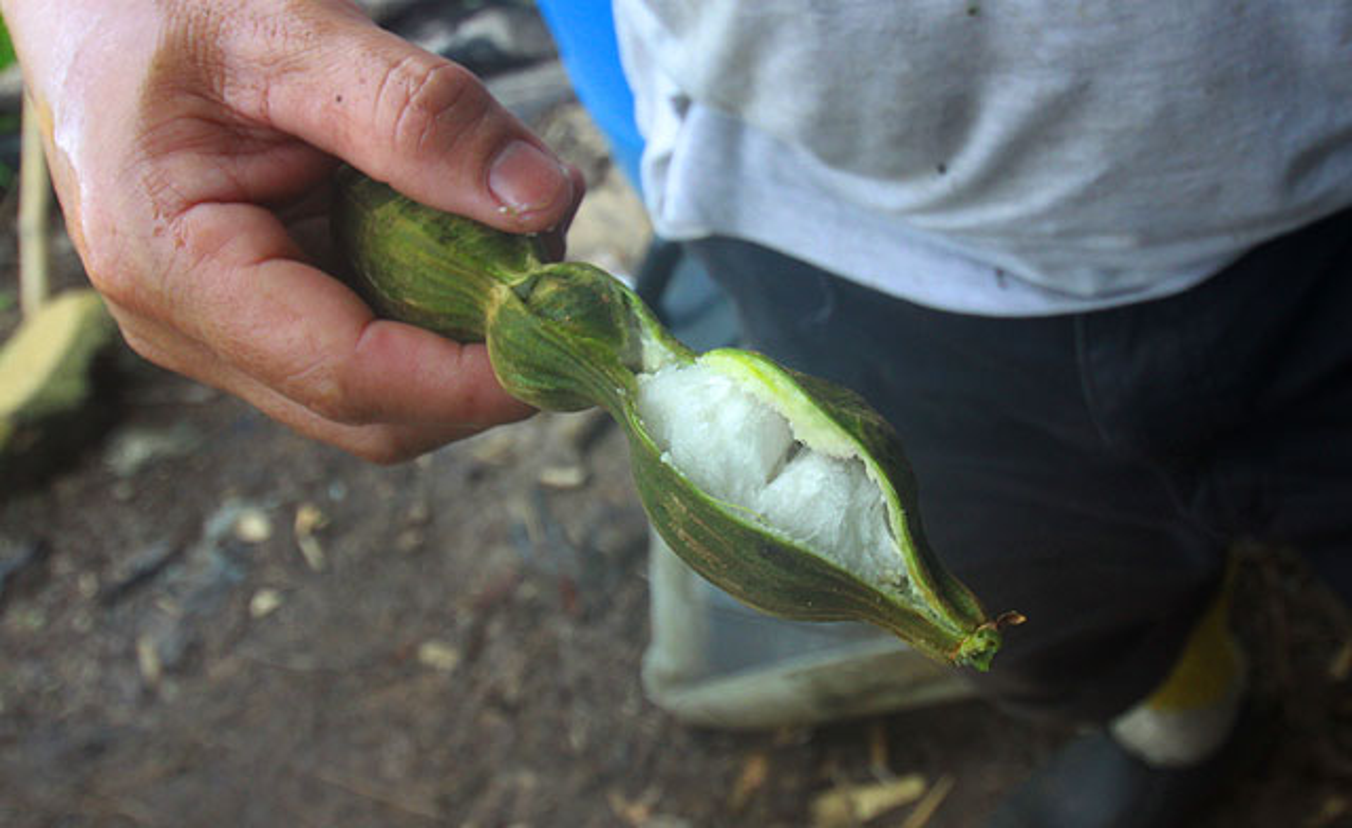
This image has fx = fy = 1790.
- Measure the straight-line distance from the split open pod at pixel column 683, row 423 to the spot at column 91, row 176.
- 14.6 cm
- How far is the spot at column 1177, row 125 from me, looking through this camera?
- 36.4 cm
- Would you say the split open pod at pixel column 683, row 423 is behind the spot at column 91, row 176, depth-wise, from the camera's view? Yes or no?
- no
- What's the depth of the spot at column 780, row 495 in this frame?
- 31.4 cm
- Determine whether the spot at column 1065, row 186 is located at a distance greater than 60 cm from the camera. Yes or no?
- no
